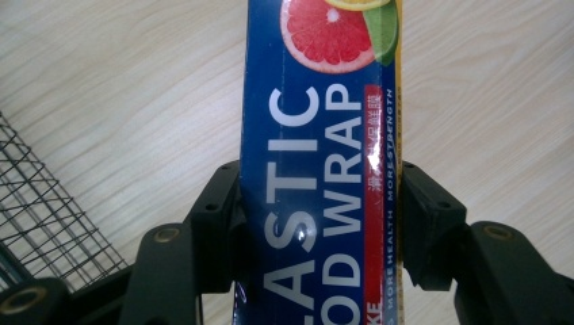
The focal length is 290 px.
In this picture, how far from the camera is point (125, 16)?
[1] 22 cm
[2] 131 cm
[3] 73 cm
[4] 41 cm

1

Distance of point (329, 233) from the lens?
[1] 4 cm
[2] 8 cm

2

Which of point (532, 215) or point (4, 225) is the shorter distance from the camera?
[1] point (4, 225)
[2] point (532, 215)

1

farther from camera: point (298, 161) or point (65, 274)?
[1] point (65, 274)
[2] point (298, 161)

1

Distance, point (65, 274) to point (4, 225)?
[1] 4 cm
[2] 6 cm

2

Compute the depth of point (34, 111) in camera coordinates.
[1] 105 cm
[2] 22 cm
[3] 63 cm
[4] 37 cm

2

